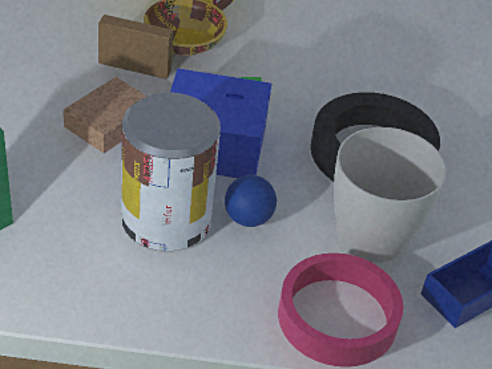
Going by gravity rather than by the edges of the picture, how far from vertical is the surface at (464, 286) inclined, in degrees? approximately 90 degrees
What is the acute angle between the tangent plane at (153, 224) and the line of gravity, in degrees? approximately 0 degrees
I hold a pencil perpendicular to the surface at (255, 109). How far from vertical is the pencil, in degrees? approximately 0 degrees
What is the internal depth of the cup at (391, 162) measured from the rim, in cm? approximately 8.1 centimeters
